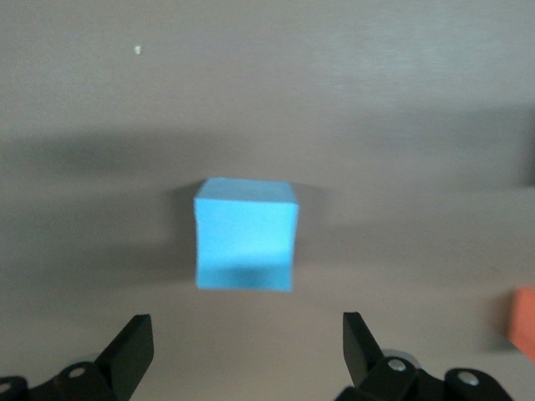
A string stretched from the blue block at <246, 217> to the orange block at <521, 334> would measure 11in.
The width across the blue block at <246, 217> works out to 2in.
When the blue block at <246, 217> and the orange block at <521, 334> are compared by distance to the camera, the closer is the blue block.
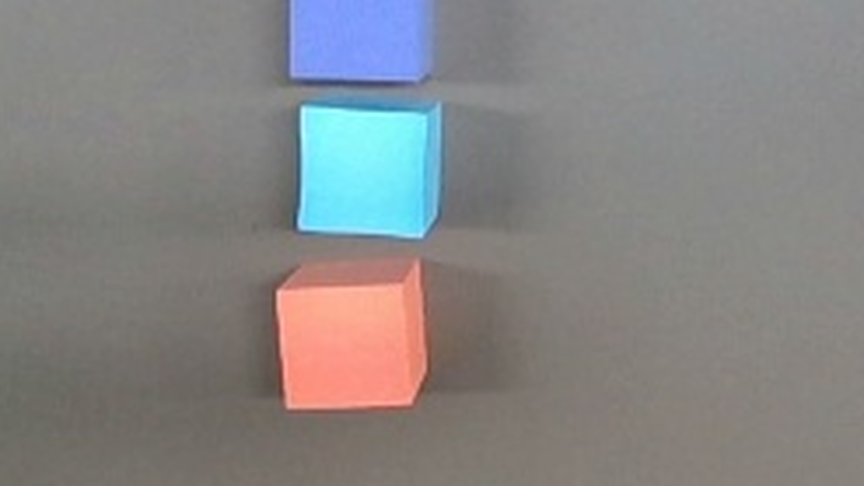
A string stretched from the blue block at <362, 1> to the orange block at <355, 323> would measure 6in.
The width across the orange block at <355, 323> works out to 3in.
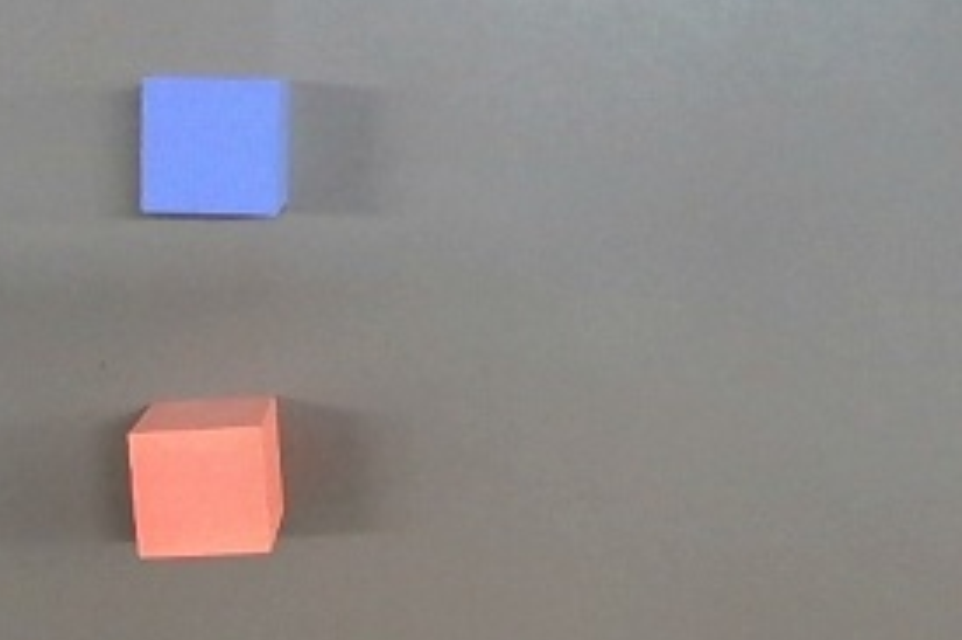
A string stretched from the blue block at <215, 134> to the orange block at <208, 456> would measure 6in.
